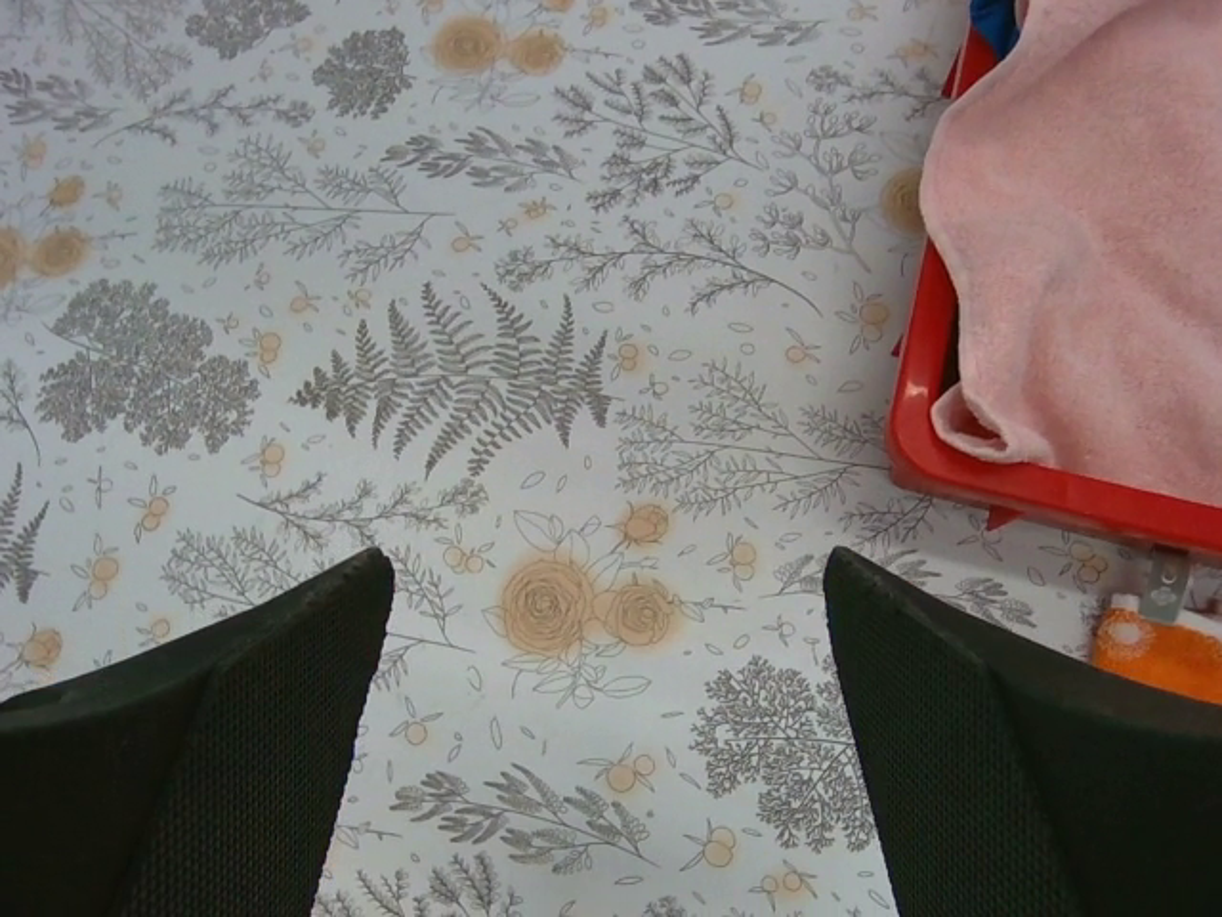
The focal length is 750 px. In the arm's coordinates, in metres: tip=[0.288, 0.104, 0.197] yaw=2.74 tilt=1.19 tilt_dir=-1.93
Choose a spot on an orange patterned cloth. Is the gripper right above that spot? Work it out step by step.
Orange patterned cloth: pixel (1173, 658)
Going straight down, the gripper lands at: (650, 641)
Gap right in the image ≈ 0.200 m
Gap up in the image ≈ -0.010 m
Image right, in the arm's axes = (cos(yaw), sin(yaw)) = (cos(2.74), sin(2.74)) = (-0.920, 0.391)
Image up, in the arm's axes = (-sin(yaw), cos(yaw)) = (-0.391, -0.920)
Move = gap right × image right + gap up × image up = 0.200 × (-0.920, 0.391) + (-0.010) × (-0.391, -0.920) = (-0.180, 0.087) m
Goal = tip + move = (0.288, 0.104) + (-0.180, 0.087) = (0.108, 0.191) m
Distance to move = √((-0.180)² + 0.087²) = 0.200 m
Lined up (within 0.02 m)? 0.200 ≥ 0.02, so no
